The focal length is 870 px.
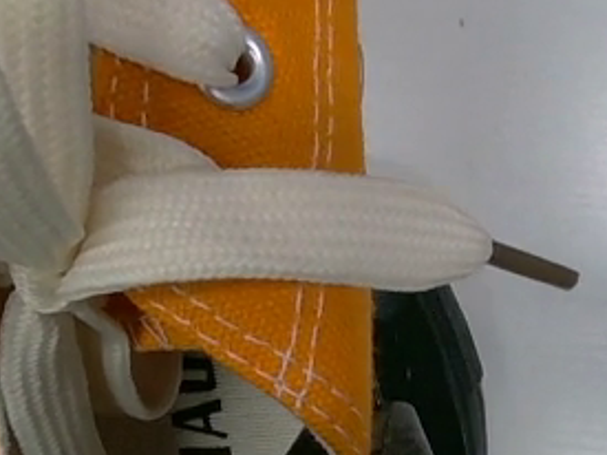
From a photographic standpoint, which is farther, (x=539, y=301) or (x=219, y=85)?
(x=539, y=301)

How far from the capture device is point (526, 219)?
0.32m

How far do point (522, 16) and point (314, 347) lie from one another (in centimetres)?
24.6

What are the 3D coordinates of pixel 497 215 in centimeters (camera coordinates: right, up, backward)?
(7.4, 0.5, -32.4)

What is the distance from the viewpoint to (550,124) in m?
0.32

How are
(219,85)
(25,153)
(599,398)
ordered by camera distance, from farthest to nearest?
(599,398) → (219,85) → (25,153)

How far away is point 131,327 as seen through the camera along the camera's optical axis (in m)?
0.12

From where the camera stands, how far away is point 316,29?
4.70 inches

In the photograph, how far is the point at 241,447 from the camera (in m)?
0.14

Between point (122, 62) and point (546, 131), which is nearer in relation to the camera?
point (122, 62)

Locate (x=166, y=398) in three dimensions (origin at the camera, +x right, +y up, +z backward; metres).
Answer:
(-0.020, -0.026, -0.131)

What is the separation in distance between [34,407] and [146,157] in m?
0.04

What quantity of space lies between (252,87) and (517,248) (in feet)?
0.74

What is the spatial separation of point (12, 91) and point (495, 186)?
0.26 metres

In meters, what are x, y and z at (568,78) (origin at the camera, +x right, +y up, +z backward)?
(0.098, 0.055, -0.319)

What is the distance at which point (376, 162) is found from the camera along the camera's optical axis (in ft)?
1.09

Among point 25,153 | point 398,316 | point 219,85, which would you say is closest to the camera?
point 25,153

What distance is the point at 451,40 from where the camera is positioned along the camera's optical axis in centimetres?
32.7

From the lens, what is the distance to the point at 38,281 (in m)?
0.10

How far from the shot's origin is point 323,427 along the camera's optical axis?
0.350 feet

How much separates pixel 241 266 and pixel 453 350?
0.21m

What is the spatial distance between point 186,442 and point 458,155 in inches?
8.42
